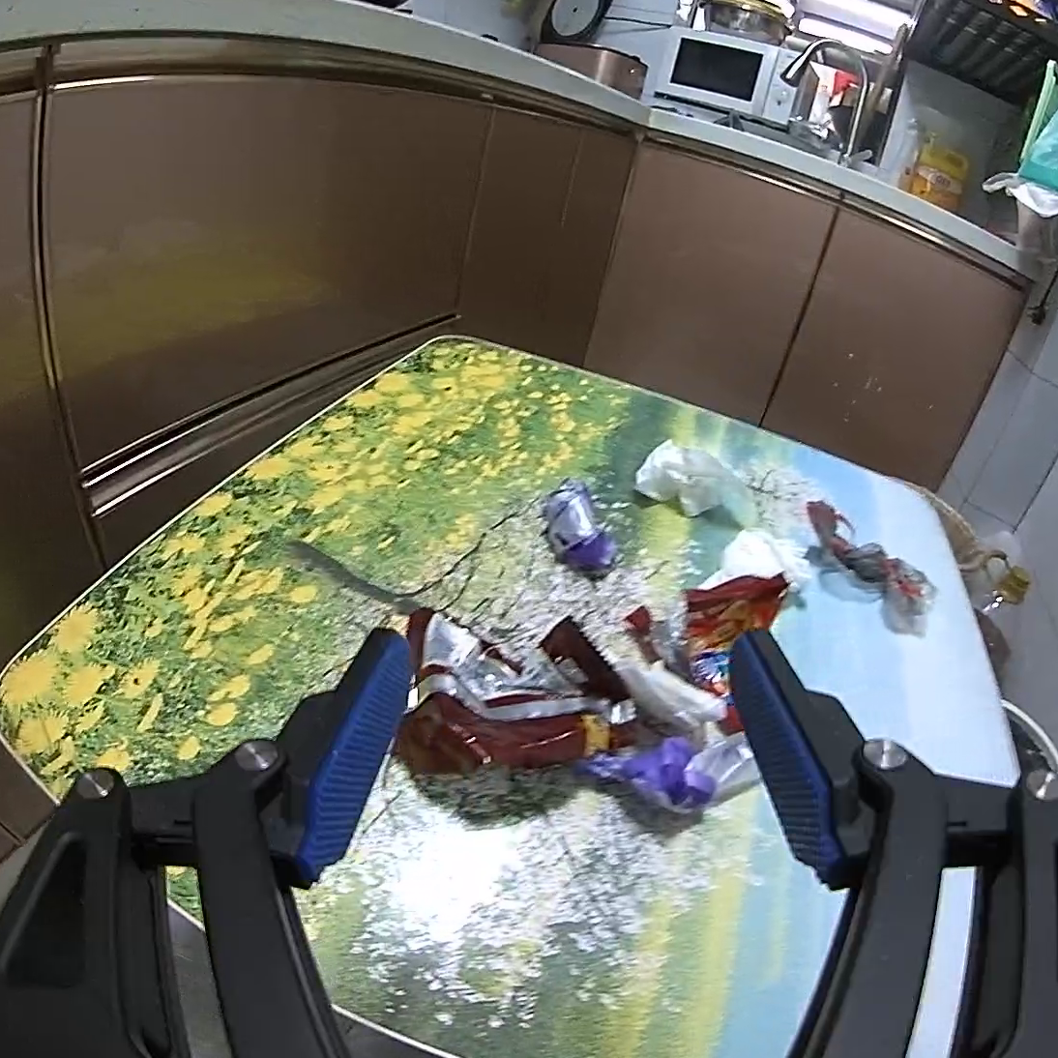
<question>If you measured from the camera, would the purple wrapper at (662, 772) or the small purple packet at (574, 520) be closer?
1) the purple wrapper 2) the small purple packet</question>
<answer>1) the purple wrapper</answer>
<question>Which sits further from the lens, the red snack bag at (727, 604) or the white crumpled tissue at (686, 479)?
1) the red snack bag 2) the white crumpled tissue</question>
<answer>2) the white crumpled tissue</answer>
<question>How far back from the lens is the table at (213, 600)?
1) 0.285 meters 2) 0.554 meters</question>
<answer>1) 0.285 meters</answer>
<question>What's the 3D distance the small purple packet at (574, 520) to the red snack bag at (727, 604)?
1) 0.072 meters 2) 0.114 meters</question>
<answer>2) 0.114 meters</answer>
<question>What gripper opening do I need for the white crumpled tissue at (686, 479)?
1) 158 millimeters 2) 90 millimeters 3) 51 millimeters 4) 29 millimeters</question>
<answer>3) 51 millimeters</answer>
